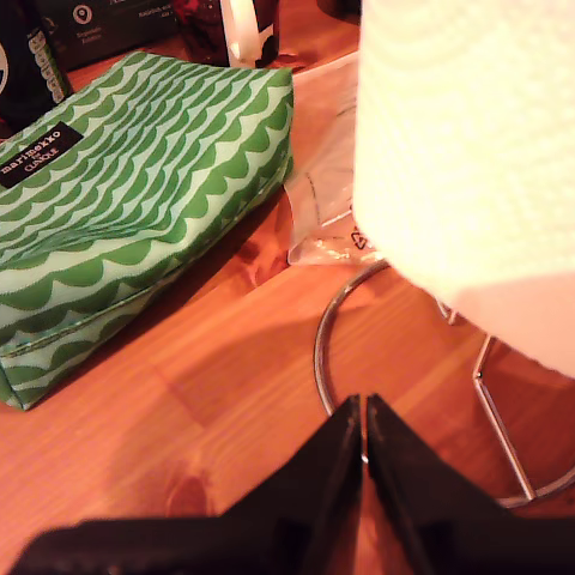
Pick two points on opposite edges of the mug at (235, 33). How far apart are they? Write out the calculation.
Actual size ≈ 6.7 cm
Opposite edges: (182, 33), (278, 33)
Apparent size = 278 - 182 = 96 px
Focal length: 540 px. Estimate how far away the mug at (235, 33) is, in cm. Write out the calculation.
Depth = focal length × actual size / apparent size = 540 × 6.7 / 96 = 37.7 cm
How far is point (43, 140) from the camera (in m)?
0.32
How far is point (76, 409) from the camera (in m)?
0.24
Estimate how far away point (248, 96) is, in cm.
28.9
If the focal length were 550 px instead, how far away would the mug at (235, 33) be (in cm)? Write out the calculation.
Depth = focal length × actual size / apparent size = 550 × 6.7 / 96 = 38.4 cm
